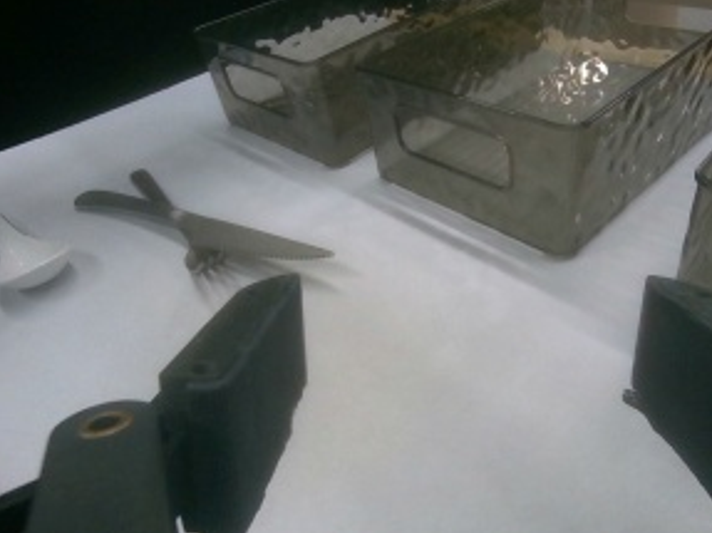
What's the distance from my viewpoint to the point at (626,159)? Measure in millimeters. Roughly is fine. 264 millimeters
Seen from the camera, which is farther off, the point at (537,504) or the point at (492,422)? the point at (492,422)
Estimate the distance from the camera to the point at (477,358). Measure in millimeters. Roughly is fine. 236 millimeters
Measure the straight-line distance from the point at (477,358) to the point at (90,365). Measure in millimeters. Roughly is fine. 190 millimeters
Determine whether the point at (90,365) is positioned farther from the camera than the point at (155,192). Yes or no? no
